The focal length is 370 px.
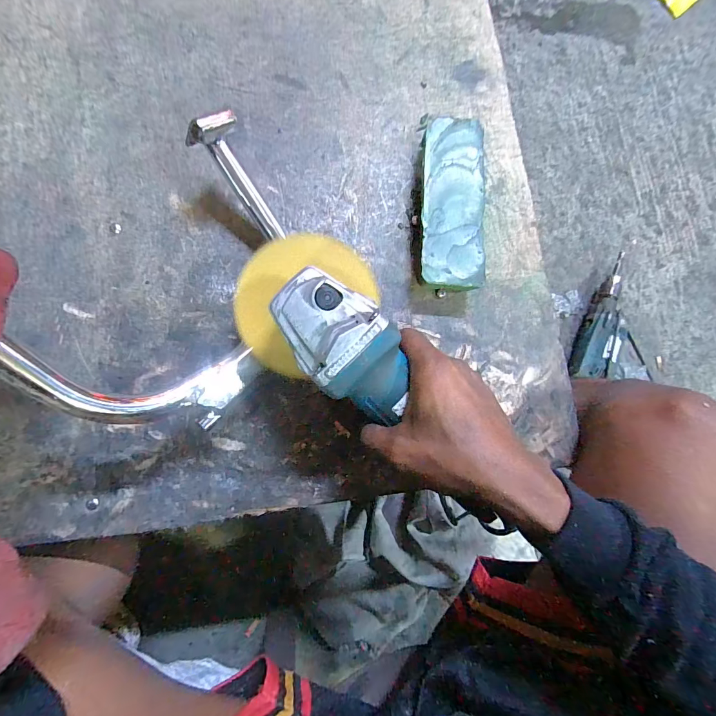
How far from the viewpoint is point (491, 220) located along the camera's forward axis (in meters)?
0.40

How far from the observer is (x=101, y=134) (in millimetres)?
378

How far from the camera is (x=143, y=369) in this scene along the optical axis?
13.70 inches

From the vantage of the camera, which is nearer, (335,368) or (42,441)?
(335,368)

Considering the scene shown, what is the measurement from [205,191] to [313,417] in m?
0.26

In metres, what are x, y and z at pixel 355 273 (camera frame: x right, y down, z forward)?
(-0.002, -0.075, 0.322)

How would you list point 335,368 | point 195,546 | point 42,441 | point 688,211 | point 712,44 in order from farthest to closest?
point 712,44 → point 688,211 → point 195,546 → point 42,441 → point 335,368

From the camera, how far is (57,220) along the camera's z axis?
36.1 centimetres

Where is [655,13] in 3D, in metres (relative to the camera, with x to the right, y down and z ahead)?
(0.891, -1.031, 1.084)

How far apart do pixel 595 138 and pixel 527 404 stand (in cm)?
98.8

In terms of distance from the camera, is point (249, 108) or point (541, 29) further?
point (541, 29)

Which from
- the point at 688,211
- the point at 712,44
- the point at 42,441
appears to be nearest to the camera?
the point at 42,441

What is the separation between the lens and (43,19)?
0.39 metres

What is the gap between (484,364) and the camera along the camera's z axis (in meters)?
0.38

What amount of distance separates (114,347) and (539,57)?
1278 mm

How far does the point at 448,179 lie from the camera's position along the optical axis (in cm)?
36.8

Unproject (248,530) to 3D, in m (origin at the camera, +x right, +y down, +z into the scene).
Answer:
(-0.222, 0.348, 0.743)

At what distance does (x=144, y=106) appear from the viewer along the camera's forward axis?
1.264ft

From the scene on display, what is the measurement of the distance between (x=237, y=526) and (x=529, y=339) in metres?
0.66

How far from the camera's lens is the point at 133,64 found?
39.1 cm

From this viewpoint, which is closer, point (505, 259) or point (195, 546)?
point (505, 259)

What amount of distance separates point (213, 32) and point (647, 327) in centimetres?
104.0

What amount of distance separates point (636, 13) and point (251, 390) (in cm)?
159.5
